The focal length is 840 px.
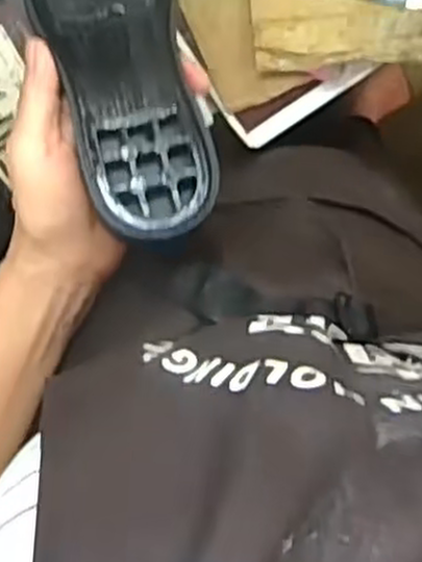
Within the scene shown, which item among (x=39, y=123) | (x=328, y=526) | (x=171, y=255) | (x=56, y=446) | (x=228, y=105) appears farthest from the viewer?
(x=228, y=105)

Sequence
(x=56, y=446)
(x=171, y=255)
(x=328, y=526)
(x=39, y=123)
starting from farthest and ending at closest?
(x=171, y=255), (x=39, y=123), (x=56, y=446), (x=328, y=526)

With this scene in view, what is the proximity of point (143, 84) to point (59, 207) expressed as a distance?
0.074 meters

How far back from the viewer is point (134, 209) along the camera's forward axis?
0.394 meters

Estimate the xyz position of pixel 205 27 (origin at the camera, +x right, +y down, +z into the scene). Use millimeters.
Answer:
(-4, -173, 558)

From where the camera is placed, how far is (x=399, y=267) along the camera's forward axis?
17.64 inches

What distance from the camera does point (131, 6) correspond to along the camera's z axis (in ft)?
1.410

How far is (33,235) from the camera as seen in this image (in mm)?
406

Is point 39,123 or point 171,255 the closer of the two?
point 39,123

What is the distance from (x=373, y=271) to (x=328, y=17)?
8.07 inches

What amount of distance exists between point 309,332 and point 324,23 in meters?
0.281

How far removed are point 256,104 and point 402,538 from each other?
0.395 metres

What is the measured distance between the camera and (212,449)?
0.919 ft

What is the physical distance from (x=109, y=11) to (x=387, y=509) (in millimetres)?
294

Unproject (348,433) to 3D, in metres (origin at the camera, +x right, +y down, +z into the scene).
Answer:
(0.044, 0.048, 0.277)

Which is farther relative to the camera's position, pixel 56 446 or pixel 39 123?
pixel 39 123

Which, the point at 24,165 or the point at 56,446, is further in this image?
the point at 24,165

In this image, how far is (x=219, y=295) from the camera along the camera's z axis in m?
0.402

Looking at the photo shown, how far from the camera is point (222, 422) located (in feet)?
0.949

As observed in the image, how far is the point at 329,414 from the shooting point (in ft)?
0.934

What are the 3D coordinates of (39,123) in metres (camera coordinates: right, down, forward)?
(-0.083, -0.076, 0.394)

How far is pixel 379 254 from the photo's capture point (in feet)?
1.473

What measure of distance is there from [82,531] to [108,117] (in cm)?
21.0
